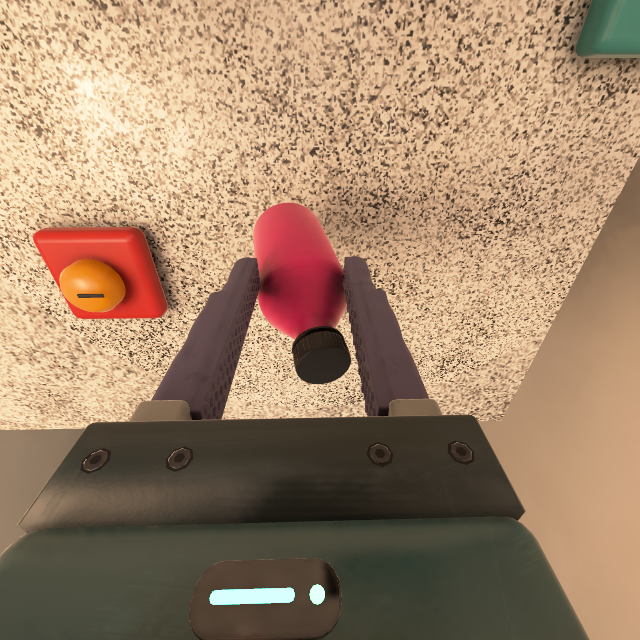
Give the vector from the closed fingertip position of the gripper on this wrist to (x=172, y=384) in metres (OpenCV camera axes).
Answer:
(-0.031, 0.044, -0.081)

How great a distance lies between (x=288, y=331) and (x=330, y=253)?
5.3 centimetres

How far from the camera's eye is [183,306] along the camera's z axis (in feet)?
1.172

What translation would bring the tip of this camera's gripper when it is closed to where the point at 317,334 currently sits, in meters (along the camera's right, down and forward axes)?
(0.009, 0.033, -0.030)

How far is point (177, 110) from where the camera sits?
25.1 cm

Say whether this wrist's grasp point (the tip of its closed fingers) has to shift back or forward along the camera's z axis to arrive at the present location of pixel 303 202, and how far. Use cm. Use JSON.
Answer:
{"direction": "forward", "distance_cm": 12.8}

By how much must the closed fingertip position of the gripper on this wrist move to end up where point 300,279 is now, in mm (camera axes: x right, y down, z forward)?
(0, 6, -10)

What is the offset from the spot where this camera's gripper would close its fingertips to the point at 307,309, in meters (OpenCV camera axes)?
(0.004, 0.021, -0.015)

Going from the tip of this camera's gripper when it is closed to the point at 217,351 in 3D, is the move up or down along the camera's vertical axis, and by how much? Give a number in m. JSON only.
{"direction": "down", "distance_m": 0.036}

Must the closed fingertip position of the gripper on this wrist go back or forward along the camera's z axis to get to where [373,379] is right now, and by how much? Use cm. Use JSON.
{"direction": "back", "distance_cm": 7.8}

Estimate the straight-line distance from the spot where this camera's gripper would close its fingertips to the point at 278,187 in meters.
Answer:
0.158

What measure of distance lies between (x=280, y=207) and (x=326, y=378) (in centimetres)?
13.3

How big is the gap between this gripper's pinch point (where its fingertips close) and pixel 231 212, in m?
0.172

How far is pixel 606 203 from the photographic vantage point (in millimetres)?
301

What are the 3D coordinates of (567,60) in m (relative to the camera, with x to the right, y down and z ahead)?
(0.193, -0.203, 0.238)

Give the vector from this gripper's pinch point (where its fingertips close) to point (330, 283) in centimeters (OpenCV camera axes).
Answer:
(1.6, 0.7, -0.6)

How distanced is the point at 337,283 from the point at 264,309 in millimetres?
43

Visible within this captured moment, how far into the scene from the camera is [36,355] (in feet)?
1.293

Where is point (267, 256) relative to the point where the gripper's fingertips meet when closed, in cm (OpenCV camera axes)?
(-2.0, -1.0, 1.0)

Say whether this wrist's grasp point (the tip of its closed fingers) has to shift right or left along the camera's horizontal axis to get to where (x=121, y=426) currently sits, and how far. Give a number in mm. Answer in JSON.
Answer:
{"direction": "left", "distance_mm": 30}
